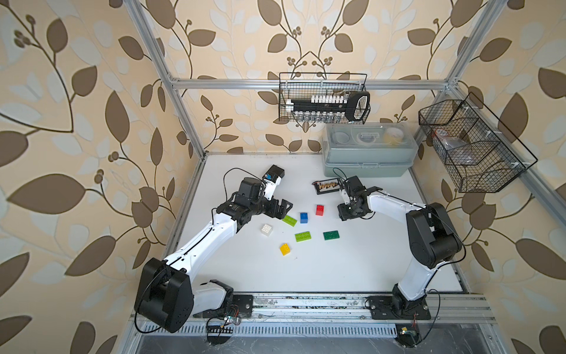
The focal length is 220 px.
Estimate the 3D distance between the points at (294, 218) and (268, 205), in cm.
27.4
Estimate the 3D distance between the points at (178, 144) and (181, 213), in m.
0.334
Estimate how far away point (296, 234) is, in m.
0.921
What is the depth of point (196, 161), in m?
1.257
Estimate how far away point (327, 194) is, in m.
1.056
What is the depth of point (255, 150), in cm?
125.2
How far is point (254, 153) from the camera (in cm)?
125.4
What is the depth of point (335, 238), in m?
0.915
